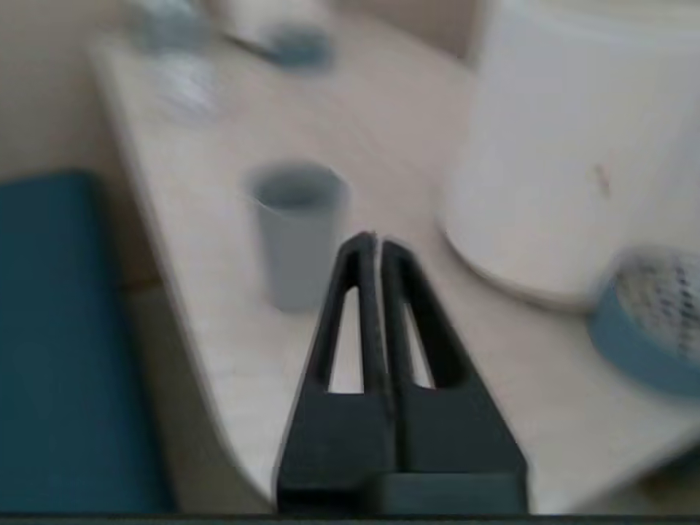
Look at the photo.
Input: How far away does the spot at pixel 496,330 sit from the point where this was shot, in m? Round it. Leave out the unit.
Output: 0.42
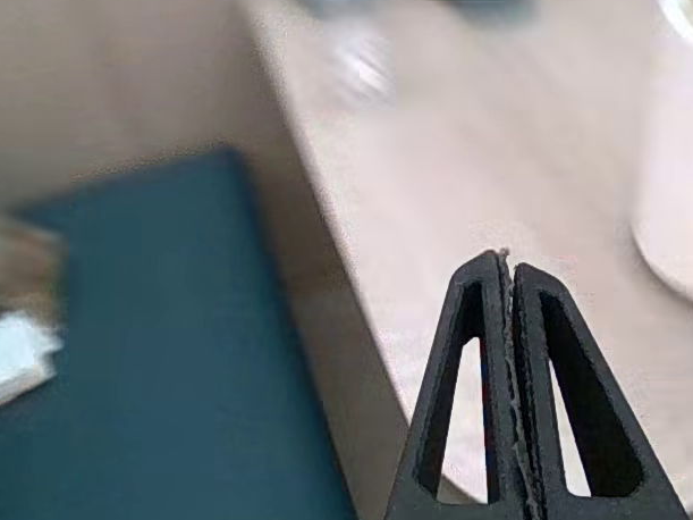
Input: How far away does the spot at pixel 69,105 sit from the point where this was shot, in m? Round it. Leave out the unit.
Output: 1.51
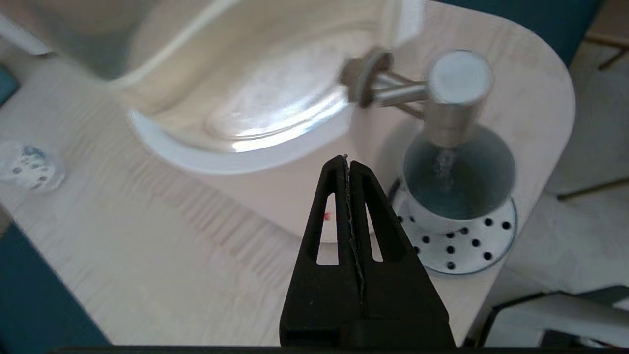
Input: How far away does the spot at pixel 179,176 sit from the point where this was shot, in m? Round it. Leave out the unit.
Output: 0.50
